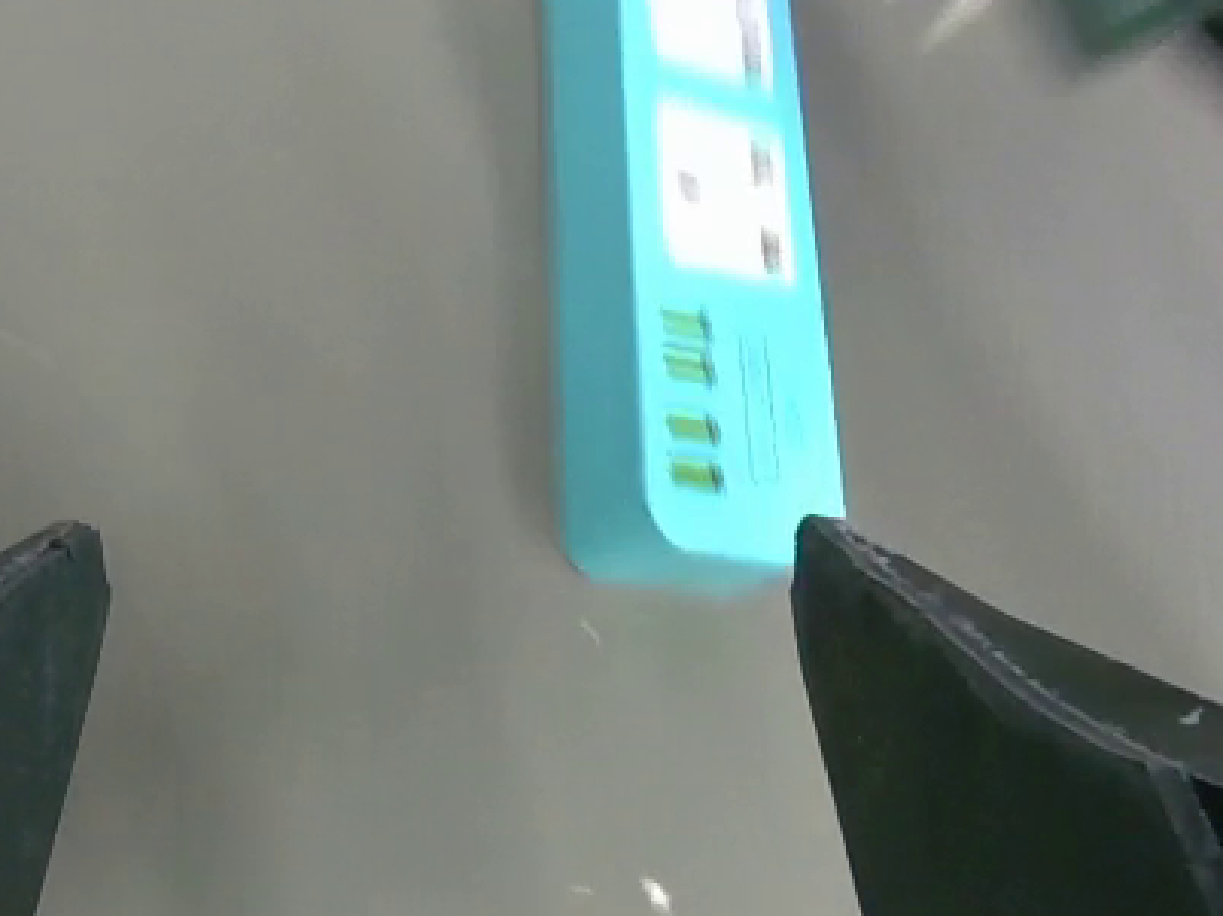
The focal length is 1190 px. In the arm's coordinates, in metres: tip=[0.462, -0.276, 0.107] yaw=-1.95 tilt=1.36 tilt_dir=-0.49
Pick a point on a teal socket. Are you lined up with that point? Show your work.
Teal socket: at (692, 244)
Spot straight below the gripper: (263, 681)
Error right in the picture ≈ 0.075 m
Error up in the picture ≈ 0.090 m
Picture right, in the arm's axes = (cos(yaw), sin(yaw)) = (cos(-1.95), sin(-1.95)) = (-0.370, -0.929)
Picture up, in the arm's axes = (-sin(yaw), cos(yaw)) = (0.929, -0.370)
Move = error right × picture right + error up × picture up = 0.075 × (-0.370, -0.929) + 0.090 × (0.929, -0.370) = (0.056, -0.103) m
Goal = tip + move = (0.462, -0.276) + (0.056, -0.103) = (0.518, -0.379) m
Length of the move = √(0.056² + (-0.103)²) = 0.117 m
Lined up (within 0.02 m)? 0.117 ≥ 0.02, so no
